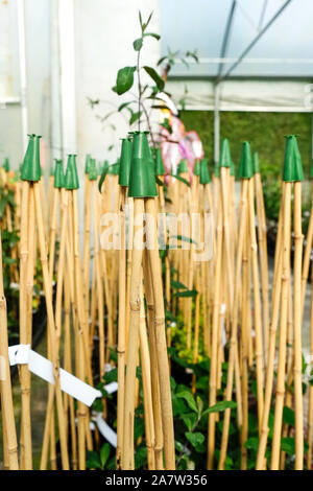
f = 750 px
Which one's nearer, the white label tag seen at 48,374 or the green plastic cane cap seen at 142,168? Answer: green plastic cane cap
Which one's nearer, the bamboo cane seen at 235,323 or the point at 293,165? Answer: point at 293,165
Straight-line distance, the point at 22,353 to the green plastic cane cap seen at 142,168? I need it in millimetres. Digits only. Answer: 367
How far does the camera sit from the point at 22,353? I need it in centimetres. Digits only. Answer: 110.2
